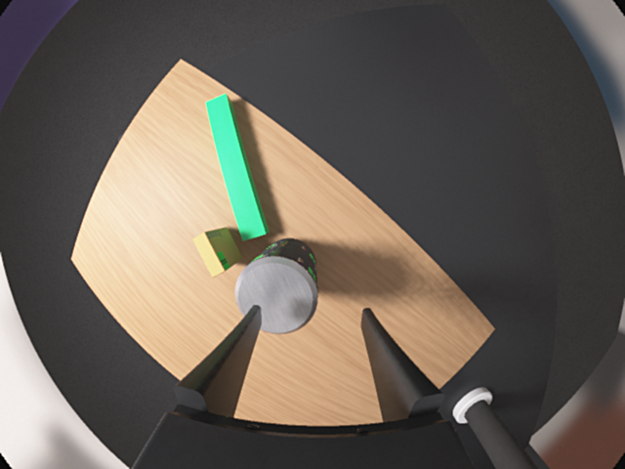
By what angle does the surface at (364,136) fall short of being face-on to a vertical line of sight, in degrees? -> roughly 0 degrees
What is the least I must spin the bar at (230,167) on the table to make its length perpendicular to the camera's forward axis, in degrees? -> roughly 73 degrees
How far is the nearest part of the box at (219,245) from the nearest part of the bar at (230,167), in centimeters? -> roughly 1.8 centimeters
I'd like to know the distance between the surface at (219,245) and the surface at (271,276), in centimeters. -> roughly 10.3 centimeters
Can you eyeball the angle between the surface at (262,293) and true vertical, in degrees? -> roughly 90 degrees
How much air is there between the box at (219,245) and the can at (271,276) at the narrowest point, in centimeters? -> roughly 2.8 centimeters
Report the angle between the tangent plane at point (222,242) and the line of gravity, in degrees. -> roughly 0 degrees
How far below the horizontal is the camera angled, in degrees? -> roughly 84 degrees
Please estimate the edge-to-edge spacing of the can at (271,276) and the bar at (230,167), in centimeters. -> roughly 1.4 centimeters
